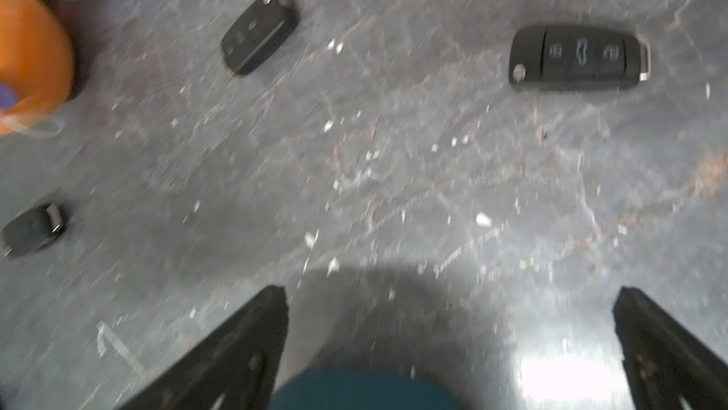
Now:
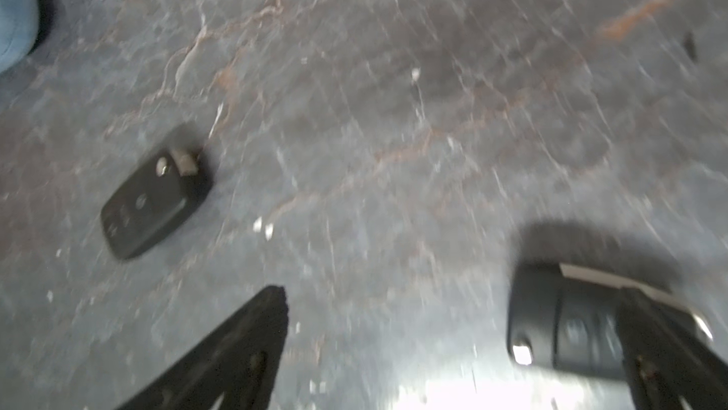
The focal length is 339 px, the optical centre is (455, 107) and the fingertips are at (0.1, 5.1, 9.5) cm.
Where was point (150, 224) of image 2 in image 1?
[258, 41]
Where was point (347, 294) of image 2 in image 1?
[395, 82]
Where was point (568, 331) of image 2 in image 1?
[551, 51]
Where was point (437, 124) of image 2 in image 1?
out of view
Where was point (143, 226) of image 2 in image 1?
[254, 40]
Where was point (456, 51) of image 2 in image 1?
out of view
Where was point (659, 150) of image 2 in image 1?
out of view
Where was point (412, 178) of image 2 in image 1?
out of view
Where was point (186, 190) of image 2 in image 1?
[284, 14]
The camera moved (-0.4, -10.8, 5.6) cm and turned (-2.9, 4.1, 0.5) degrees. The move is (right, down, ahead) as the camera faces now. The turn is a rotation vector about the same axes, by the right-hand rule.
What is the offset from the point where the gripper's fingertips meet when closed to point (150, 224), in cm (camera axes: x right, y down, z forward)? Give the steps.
In image 1: (258, 41)
Lens distortion: small
Without the rotation = (258, 41) rotated by (2.9, -4.1, -0.5) degrees = (221, 21)
Parallax in y = 21 − 224 = -203 px
Pixels from centre = 21 − 107 = -86 px
Depth = (focal length × move down − pixels from centre × move ahead) ÷ parallax = (339 × (-10.8) − (-86) × 5.6) ÷ (-203) = (-3661.2 − (-481.6)) ÷ (-203) = -3179.6 ÷ (-203) = 15.7 cm
Right of the camera ≈ -14.2 cm
Down from the camera ≈ 5.1 cm
From the fingertips = (right, down, depth) − fingertips = (-14.2, 5.1, 15.7) − (0.1, 5.1, 9.5) = (-14.3, 0.0, 6.2) cm
Is that point where the fingertips would close? no
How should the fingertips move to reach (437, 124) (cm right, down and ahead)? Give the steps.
In image 1: out of view, so can't triangulate
Estimated depth ≈ 15.1 cm
Right of the camera = (x − centre x) × depth ÷ focal length = (437 − 455) × 15.1 ÷ 339 = -0.8 cm
Down from the camera = (y − centre y) × depth ÷ focal length = (124 − 107) × 15.1 ÷ 339 = 0.8 cm
From the fingertips = (right, down, depth) − fingertips = (-0.8, 0.8, 15.1) − (0.1, 5.1, 9.5) = (-0.9, -4.3, 5.6) cm
Is that point where the fingertips would close? no
